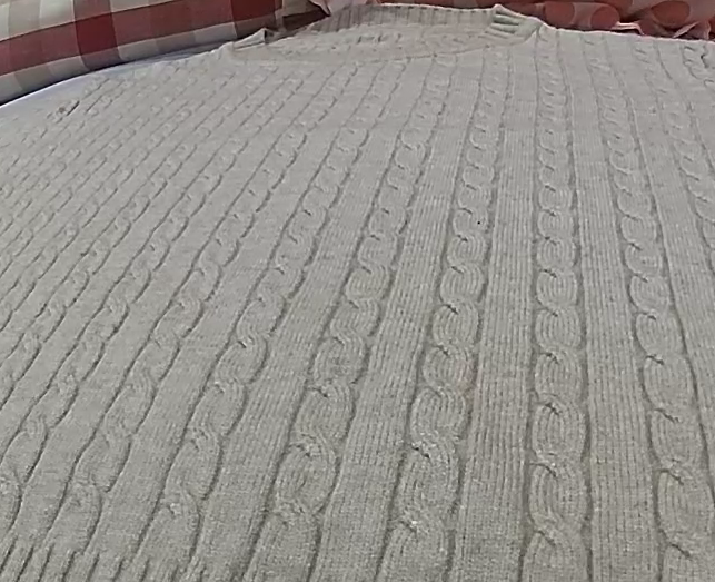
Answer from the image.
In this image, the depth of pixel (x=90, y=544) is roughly 13 cm.
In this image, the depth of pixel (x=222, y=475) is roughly 14 cm.
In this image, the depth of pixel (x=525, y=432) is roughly 13 cm.
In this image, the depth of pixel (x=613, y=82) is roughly 32 cm.
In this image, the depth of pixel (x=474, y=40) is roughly 40 cm.
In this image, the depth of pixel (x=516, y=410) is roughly 14 cm.
